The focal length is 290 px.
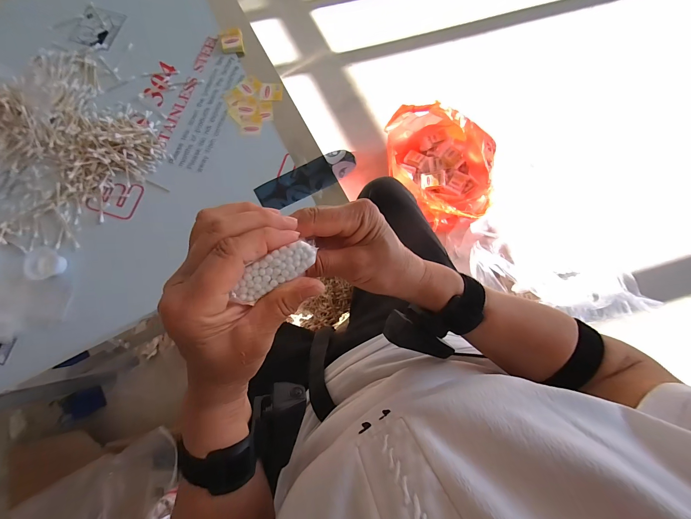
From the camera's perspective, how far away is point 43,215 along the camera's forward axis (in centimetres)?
51.6

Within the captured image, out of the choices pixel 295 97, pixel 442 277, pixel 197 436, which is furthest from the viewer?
pixel 295 97

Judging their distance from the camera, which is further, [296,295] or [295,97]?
[295,97]

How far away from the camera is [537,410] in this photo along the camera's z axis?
0.166 meters

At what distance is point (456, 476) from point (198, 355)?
152mm

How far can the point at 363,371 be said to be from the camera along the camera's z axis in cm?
32.1

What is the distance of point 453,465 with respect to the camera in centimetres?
14.9

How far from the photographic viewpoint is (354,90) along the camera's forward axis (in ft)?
3.588

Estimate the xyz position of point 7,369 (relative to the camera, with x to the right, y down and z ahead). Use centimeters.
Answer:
(-55.2, 18.0, 47.6)

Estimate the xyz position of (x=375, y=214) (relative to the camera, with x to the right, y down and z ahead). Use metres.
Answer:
(0.023, -0.035, 0.226)

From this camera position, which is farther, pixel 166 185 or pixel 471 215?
pixel 471 215

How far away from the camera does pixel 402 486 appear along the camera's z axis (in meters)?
0.151

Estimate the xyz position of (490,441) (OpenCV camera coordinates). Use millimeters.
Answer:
(77, 97, 155)

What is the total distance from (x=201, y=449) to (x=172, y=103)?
0.619 metres

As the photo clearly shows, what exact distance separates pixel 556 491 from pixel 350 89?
48.13 inches

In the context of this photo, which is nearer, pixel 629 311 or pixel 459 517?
pixel 459 517

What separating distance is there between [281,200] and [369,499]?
1.518 feet

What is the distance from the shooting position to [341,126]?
1.081 metres

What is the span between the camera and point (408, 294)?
0.821 ft

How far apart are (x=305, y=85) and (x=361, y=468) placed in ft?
4.004

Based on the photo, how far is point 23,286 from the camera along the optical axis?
48.0 centimetres

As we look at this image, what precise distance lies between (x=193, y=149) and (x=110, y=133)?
0.433ft

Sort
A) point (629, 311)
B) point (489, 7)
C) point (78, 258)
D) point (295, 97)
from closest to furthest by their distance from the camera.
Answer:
point (78, 258)
point (629, 311)
point (295, 97)
point (489, 7)
